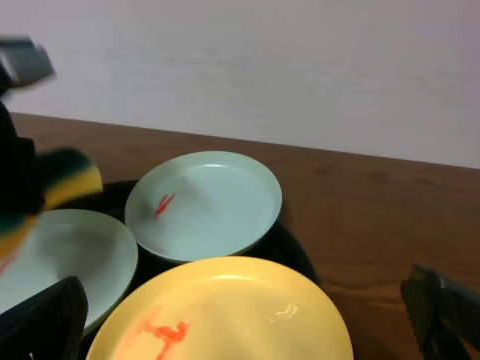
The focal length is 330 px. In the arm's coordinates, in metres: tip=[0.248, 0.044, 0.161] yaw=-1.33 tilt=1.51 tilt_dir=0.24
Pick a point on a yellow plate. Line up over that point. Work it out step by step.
Yellow plate: at (226, 308)
Where the gripper would land: below the picture
Offset right in the picture ~ -0.004 m
Offset up in the picture ~ 0.122 m
Picture right, in the arm's axes = (cos(yaw), sin(yaw)) = (cos(-1.33), sin(-1.33)) = (0.238, -0.971)
Picture up, in the arm's axes = (-sin(yaw), cos(yaw)) = (0.971, 0.238)
Move = offset right * picture right + offset up * picture up = -0.004 * (0.238, -0.971) + 0.122 * (0.971, 0.238) = (0.118, 0.033) m
Target = tip + move = (0.248, 0.044) + (0.118, 0.033) = (0.366, 0.077) m
Distance to move = sqrt(0.118**2 + 0.033**2) = 0.123 m
Lined up before moving (within 0.02 m)? 0.123 >= 0.02, so no
